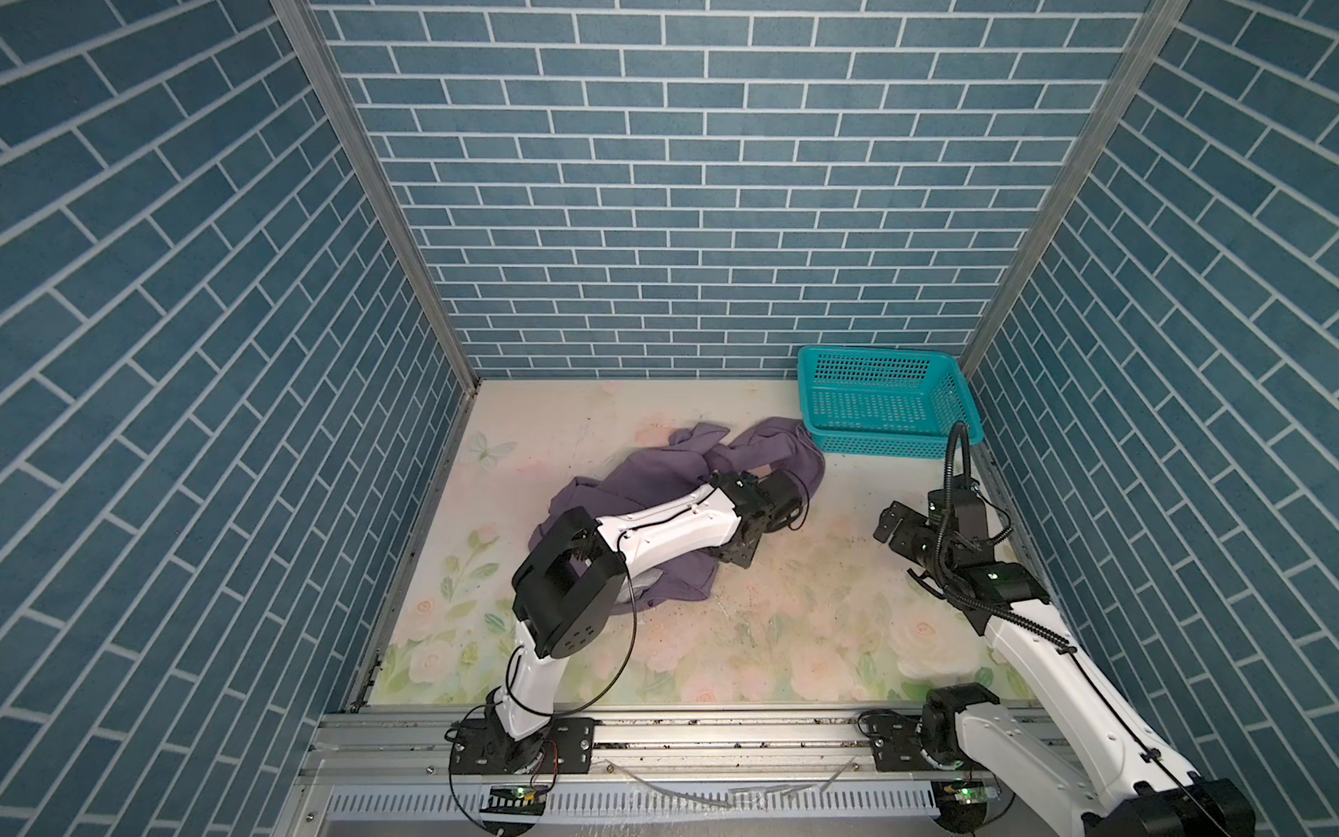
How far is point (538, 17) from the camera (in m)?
0.722
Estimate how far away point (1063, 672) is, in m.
0.484
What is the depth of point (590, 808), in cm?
70.7
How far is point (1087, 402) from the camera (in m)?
0.869
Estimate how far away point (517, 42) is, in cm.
74.6
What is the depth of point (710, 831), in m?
0.690
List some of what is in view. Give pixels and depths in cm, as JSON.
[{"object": "white slotted cable duct", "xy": [343, 803], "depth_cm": 71.3}]
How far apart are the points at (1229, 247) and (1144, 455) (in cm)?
29.1
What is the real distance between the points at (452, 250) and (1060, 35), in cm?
106.5
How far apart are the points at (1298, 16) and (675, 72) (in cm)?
73.3
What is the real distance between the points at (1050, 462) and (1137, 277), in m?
0.347
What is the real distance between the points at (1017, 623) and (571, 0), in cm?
95.8
